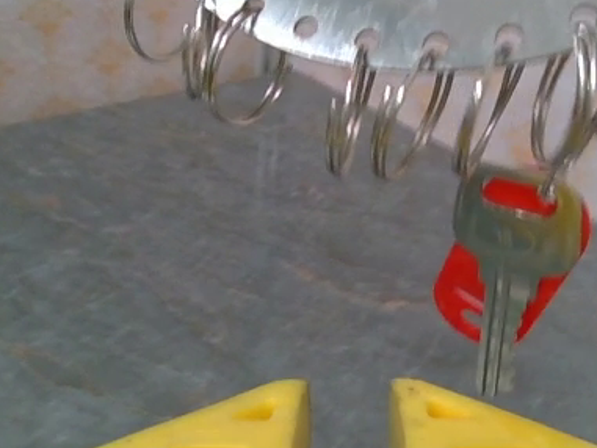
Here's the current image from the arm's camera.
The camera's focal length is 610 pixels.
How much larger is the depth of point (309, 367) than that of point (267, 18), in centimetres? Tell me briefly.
I'd say 31.7 centimeters.
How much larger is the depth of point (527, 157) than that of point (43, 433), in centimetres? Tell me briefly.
I'd say 30.8 centimeters.
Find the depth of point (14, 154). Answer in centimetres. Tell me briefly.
63.0 centimeters from the camera.
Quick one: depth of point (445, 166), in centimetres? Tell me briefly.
69.2 centimeters, roughly.
